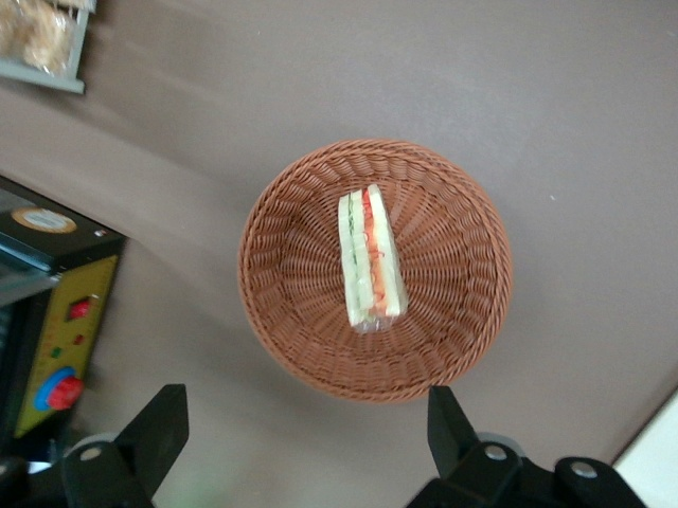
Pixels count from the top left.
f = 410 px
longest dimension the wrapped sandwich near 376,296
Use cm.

14.7 cm.

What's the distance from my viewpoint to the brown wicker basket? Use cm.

45.8 cm.

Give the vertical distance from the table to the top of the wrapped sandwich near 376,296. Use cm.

13.1 cm.

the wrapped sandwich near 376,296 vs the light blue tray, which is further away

The light blue tray.

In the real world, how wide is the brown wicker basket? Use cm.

28.8 cm.

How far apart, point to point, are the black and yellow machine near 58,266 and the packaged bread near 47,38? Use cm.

24.3 cm.

